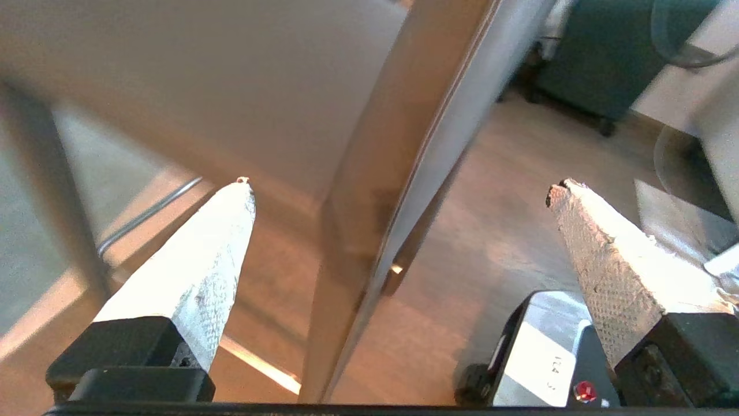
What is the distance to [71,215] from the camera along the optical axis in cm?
48.9

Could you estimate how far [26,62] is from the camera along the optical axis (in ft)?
0.93

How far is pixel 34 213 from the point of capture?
809 mm

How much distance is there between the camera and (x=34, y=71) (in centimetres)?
28.6

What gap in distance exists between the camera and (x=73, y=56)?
0.30 metres

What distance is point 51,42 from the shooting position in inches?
11.94

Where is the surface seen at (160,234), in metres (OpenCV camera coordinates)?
(-0.483, 0.050, 0.862)

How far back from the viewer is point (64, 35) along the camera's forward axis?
1.025 feet

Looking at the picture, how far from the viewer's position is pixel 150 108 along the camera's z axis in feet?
0.92

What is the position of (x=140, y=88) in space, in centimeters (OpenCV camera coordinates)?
(-18.0, -9.8, 29.1)

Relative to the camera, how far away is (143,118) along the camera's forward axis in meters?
0.27
